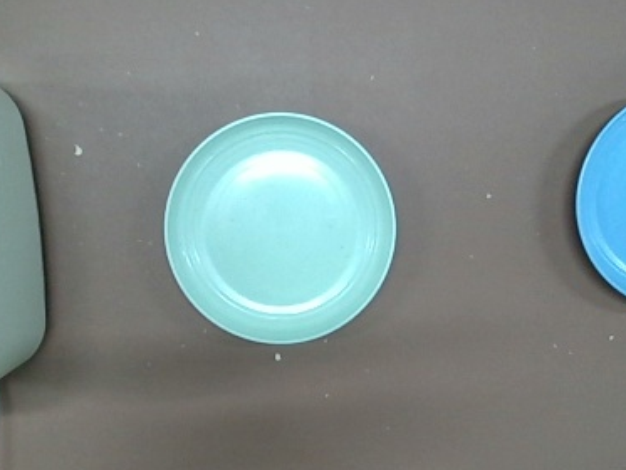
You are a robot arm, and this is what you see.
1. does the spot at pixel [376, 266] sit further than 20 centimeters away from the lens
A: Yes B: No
A
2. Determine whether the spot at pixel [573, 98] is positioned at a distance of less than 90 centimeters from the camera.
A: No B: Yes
B
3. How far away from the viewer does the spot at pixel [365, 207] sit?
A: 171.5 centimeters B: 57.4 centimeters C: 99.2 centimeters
B
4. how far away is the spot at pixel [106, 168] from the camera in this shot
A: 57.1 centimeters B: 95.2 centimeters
A
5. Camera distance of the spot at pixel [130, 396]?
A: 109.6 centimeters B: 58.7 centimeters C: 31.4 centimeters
B
